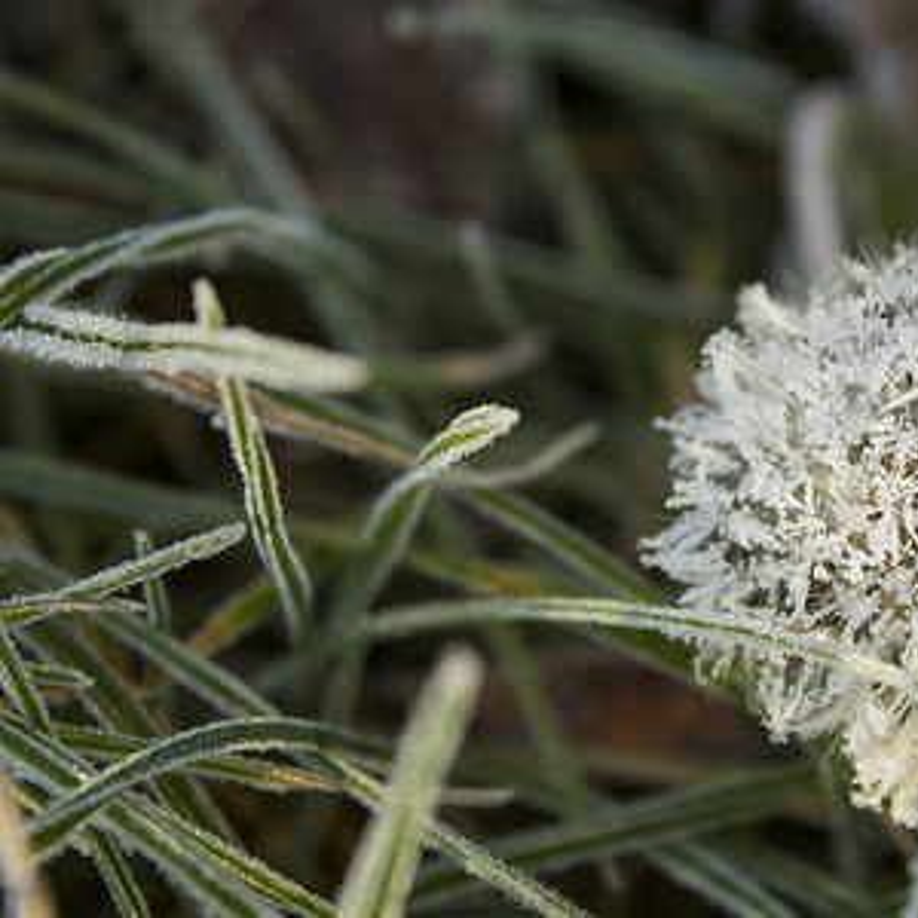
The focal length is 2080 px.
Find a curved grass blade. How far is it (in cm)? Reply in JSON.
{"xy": [641, 622], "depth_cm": 13.0}
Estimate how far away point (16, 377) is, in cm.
18.5
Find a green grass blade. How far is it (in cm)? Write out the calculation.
Position in the image: (641, 824)
Edges: (417, 885), (815, 775)
Span in the image = √((815 - 417)² + (885 - 775)²) = 413 px
True span ≈ 3.0 cm
Depth = focal length · true span / span in the image = 2080 · 3.0 / 413 = 15.1 cm
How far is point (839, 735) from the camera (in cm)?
13.2
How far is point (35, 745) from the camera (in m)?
0.129
